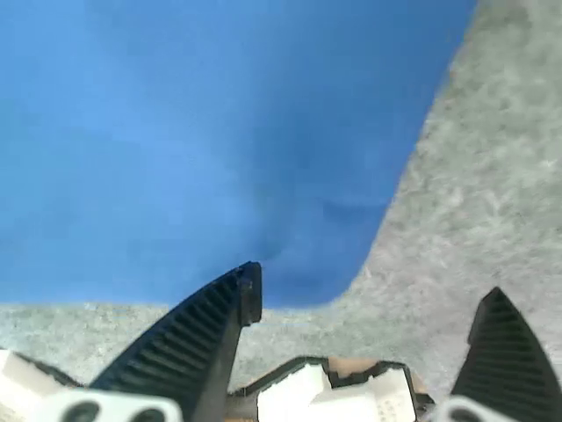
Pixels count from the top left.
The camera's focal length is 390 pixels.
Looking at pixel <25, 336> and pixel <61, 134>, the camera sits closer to pixel <61, 134>.
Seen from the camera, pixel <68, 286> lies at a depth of 186mm.
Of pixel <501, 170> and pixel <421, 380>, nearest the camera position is pixel <501, 170>.
